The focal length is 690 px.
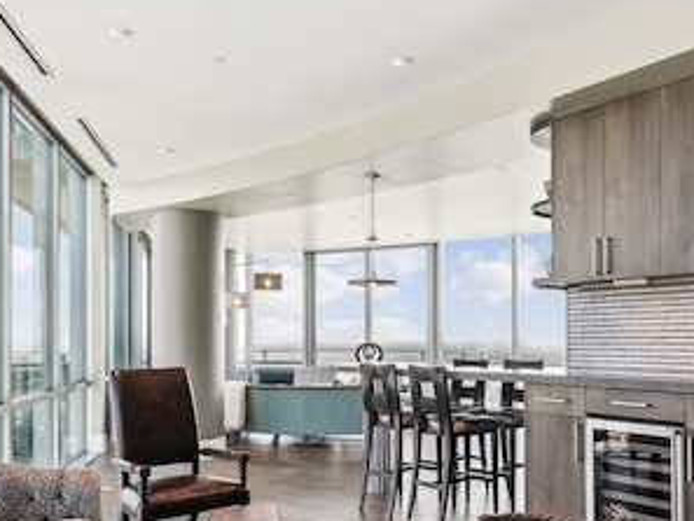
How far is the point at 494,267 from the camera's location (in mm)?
11832

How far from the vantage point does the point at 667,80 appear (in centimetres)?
372

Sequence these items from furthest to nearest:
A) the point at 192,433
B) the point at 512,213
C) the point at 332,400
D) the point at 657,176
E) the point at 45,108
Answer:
the point at 512,213
the point at 332,400
the point at 45,108
the point at 192,433
the point at 657,176

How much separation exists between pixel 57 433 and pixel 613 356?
200 inches

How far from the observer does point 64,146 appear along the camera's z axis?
6.81 m

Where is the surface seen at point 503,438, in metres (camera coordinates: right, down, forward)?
(1.28, 1.45, 5.37)

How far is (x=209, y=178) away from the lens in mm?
7458

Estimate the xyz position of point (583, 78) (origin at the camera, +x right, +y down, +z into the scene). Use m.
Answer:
(1.36, -1.03, 3.89)

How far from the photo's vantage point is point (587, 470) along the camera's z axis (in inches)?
149

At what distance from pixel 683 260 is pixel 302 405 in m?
5.14

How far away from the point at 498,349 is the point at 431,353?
1.23 m

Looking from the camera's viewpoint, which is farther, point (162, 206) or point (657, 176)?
point (162, 206)

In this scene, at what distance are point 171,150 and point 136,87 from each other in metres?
1.76

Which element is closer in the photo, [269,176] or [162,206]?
[269,176]

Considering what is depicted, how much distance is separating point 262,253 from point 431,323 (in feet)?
12.7

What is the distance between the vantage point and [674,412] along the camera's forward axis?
333 cm

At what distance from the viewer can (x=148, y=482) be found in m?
3.96

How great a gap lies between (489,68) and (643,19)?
1128 millimetres

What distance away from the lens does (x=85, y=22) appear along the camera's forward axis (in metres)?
4.03

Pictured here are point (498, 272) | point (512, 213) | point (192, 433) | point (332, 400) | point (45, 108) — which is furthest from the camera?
point (498, 272)

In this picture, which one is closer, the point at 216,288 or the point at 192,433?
the point at 192,433

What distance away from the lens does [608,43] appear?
12.3 feet

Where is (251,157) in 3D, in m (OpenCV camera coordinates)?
(-0.90, -0.98, 6.94)
